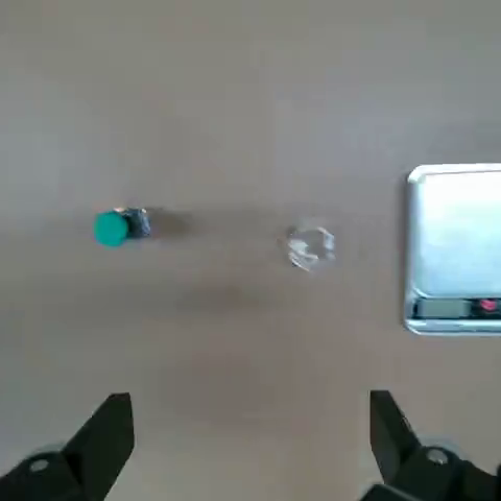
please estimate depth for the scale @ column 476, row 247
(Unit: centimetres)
45.9 centimetres.

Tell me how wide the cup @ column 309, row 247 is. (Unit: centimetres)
5.9 centimetres.

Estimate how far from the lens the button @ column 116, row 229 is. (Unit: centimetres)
43.6 centimetres.

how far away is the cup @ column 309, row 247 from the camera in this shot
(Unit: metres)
0.502 metres.

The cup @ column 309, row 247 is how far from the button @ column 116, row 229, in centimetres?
22.5 centimetres.

